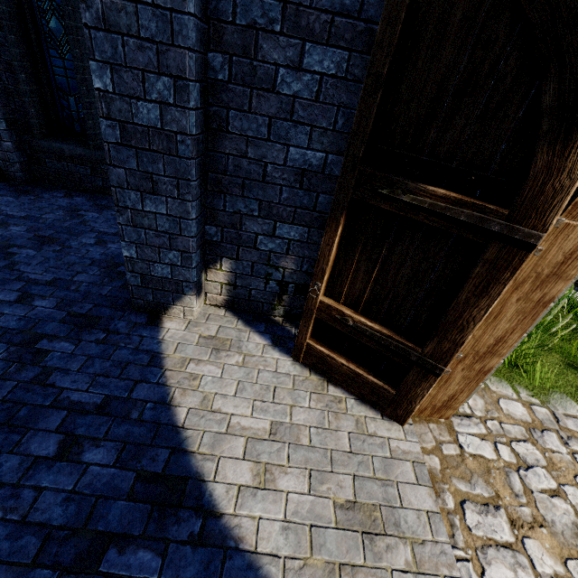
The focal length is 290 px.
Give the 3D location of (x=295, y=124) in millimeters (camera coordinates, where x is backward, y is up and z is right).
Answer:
(-2580, 1471, 60)

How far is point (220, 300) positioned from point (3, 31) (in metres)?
5.79

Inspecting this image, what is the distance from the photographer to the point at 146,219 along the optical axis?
9.35ft

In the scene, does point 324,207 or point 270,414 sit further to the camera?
point 324,207

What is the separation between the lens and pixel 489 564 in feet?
6.93

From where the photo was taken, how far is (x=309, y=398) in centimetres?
296

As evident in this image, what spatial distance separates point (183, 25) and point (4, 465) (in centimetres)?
336

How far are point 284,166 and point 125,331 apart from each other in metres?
2.48

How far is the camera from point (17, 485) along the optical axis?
199 cm

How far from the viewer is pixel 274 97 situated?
2.48 meters

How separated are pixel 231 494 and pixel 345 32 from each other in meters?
3.61

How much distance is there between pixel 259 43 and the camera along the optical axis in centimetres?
228

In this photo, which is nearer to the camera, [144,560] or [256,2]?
[144,560]

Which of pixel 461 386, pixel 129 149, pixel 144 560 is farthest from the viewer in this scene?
pixel 461 386

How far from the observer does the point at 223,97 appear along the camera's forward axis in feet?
8.20

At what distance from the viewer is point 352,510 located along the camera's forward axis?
87.4 inches

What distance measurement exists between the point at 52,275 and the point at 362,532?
446 cm

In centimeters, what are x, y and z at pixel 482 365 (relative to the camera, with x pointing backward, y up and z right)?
(-258, -68, 173)

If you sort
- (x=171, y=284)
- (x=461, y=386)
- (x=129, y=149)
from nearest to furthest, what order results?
(x=129, y=149), (x=461, y=386), (x=171, y=284)

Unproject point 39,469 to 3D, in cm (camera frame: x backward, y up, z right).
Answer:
(-208, -130, -180)

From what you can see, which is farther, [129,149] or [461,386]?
[461,386]

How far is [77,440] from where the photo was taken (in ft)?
7.47

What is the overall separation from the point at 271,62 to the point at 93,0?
125cm
